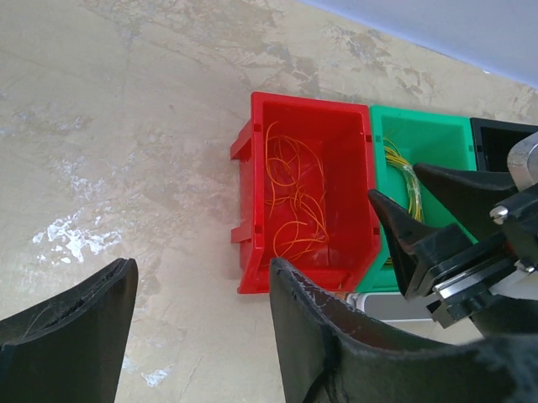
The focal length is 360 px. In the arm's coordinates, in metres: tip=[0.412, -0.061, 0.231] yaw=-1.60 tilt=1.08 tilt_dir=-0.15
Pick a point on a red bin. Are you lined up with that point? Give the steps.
Red bin: at (303, 146)
Where the gripper would land if lowered straight down: (159, 279)
Error right in the image ≈ 0.152 m
Error up in the image ≈ 0.148 m
Image right, in the arm's axes = (cos(yaw), sin(yaw)) = (cos(-1.60), sin(-1.60)) = (-0.029, -1.000)
Image up, in the arm's axes = (-sin(yaw), cos(yaw)) = (1.000, -0.029)
Move = error right × image right + error up × image up = 0.152 × (-0.029, -1.000) + 0.148 × (1.000, -0.029) = (0.144, -0.156) m
Target = tip + move = (0.412, -0.061) + (0.144, -0.156) = (0.556, -0.217) m
Length of the move = √(0.144² + (-0.156)²) = 0.212 m
Lined up (within 0.02 m)? 0.212 ≥ 0.02, so no
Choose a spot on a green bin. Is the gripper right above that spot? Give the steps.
Green bin: at (431, 136)
Where the gripper would land if lowered straight down: (159, 279)
Error right in the image ≈ 0.287 m
Error up in the image ≈ 0.158 m
Image right, in the arm's axes = (cos(yaw), sin(yaw)) = (cos(-1.60), sin(-1.60)) = (-0.029, -1.000)
Image up, in the arm's axes = (-sin(yaw), cos(yaw)) = (1.000, -0.029)
Move = error right × image right + error up × image up = 0.287 × (-0.029, -1.000) + 0.158 × (1.000, -0.029) = (0.150, -0.292) m
Target = tip + move = (0.412, -0.061) + (0.150, -0.292) = (0.562, -0.353) m
Length of the move = √(0.150² + (-0.292)²) = 0.328 m
Lined up (within 0.02 m)? 0.328 ≥ 0.02, so no
